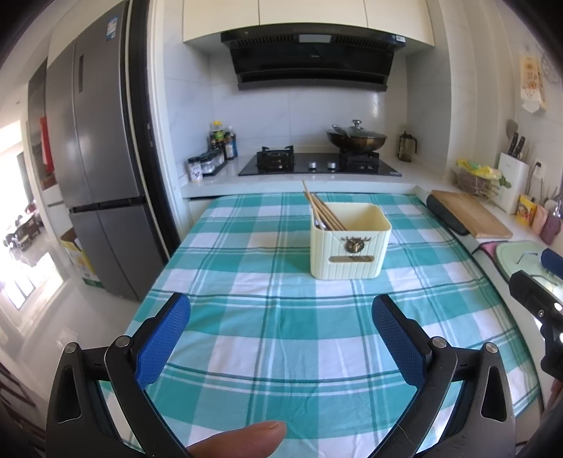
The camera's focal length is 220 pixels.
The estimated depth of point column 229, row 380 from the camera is 0.272 m.
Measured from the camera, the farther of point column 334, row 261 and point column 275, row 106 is point column 275, row 106.
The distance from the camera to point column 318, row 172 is 0.897 m.
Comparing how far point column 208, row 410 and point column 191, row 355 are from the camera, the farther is point column 191, row 355.
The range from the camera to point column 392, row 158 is 1.173 m.
